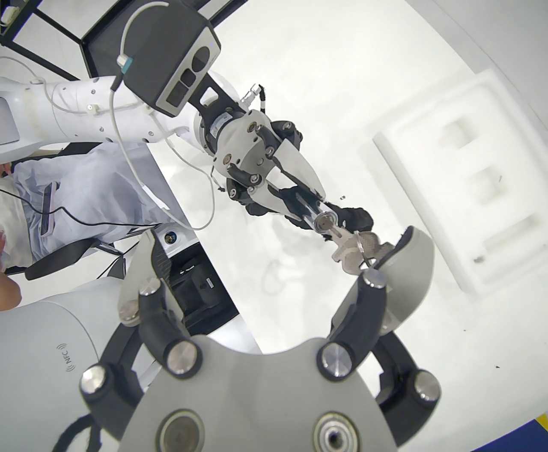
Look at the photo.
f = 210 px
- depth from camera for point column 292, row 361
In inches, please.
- 2.3 inches
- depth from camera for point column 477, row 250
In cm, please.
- 30.1 centimetres
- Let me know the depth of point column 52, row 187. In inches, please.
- 20.8 inches
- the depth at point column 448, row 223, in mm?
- 310 millimetres
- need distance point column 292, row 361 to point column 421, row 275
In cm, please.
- 6.2 centimetres
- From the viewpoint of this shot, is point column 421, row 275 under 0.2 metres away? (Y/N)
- Y
